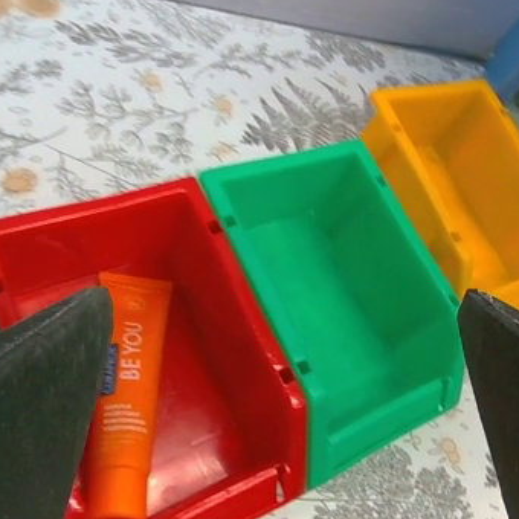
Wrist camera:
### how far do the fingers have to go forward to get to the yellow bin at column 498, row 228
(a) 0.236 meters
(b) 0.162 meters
(a) 0.236 meters

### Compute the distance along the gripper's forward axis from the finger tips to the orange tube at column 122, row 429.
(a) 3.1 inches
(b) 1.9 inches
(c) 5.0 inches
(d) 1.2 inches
(d) 1.2 inches

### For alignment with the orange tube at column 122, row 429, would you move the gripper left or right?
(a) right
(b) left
(b) left

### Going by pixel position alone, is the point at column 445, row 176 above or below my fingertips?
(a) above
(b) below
(a) above

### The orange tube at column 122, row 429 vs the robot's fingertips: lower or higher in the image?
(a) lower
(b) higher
(a) lower

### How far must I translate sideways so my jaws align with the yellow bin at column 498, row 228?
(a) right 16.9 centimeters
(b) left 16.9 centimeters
(a) right 16.9 centimeters

